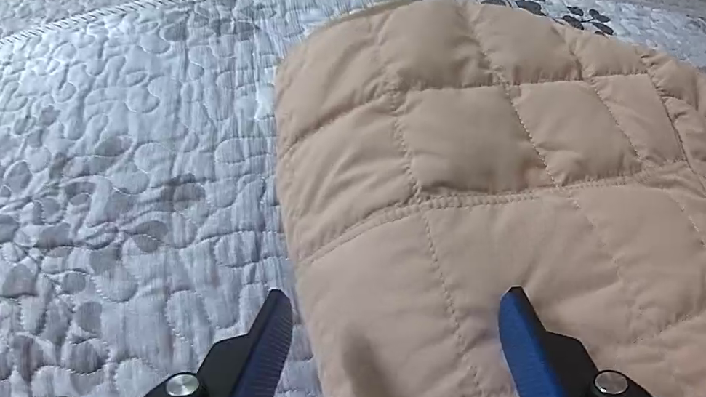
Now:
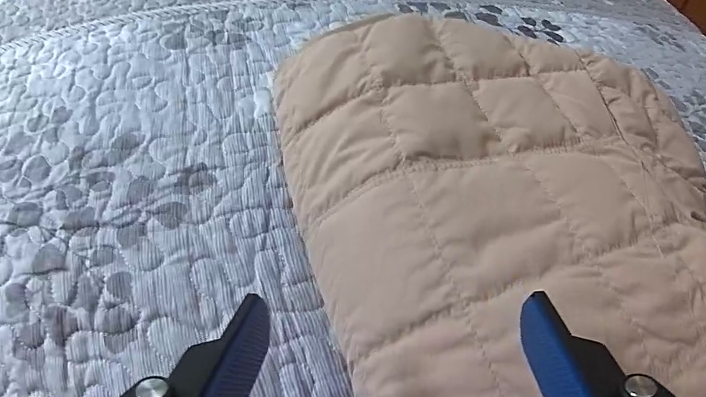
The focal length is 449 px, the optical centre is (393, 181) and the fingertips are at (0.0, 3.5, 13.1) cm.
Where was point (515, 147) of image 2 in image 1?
[562, 178]
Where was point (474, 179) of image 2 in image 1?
[509, 221]
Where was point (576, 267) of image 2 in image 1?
[634, 347]
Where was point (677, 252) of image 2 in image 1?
out of view
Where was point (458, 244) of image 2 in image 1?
[481, 316]
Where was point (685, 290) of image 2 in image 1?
out of view
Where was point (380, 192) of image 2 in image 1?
[386, 232]
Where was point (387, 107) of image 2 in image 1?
[402, 117]
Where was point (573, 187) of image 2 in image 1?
[634, 235]
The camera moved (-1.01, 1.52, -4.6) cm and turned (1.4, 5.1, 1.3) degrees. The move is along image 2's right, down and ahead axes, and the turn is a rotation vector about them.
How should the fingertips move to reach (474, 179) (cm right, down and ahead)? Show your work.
Match in image 1: (509, 221)
Lens distortion: small
With the camera's turn undone = (509, 221) rotated by (-1.4, -5.1, -1.3) degrees = (468, 229)
Disparity in y = 229 − 179 = 50 px
Pixels from centre = 229 − 181 = 48 px
Depth = (focal length × move down − pixels from centre × move ahead) / disparity = (449 × 1.52 − 48 × (-4.6)) / 50 = (682.48 − (-220.8)) / 50 = 903.28 / 50 = 18.1 cm
Right of the camera = (x − centre x) × depth / focal length = (474 − 393) × 18.1 / 449 = 3.3 cm
Down from the camera = (y − centre y) × depth / focal length = (179 − 181) × 18.1 / 449 = -0.1 cm
From the fingertips = (right, down, depth) − fingertips = (3.3, -0.1, 18.1) − (0.0, 3.5, 13.1) = (3.3, -3.6, 5.0) cm
Between the fingers? no
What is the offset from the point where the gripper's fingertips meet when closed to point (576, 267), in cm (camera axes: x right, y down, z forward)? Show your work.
Match in image 1: (634, 347)
Lens distortion: too large to triangulate
Estimated depth ≈ 16.3 cm
Right of the camera ≈ 7.2 cm
Down from the camera ≈ 3.3 cm
From the fingertips = (right, down, depth) − fingertips = (7.2, 3.3, 16.3) − (0.0, 3.5, 13.1) = (7.2, -0.2, 3.2) cm
Between the fingers? no
